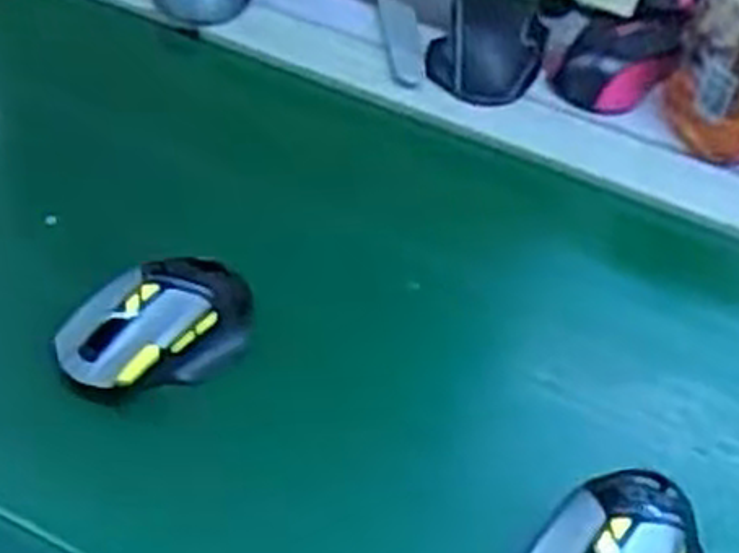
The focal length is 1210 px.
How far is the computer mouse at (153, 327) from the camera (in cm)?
64.9
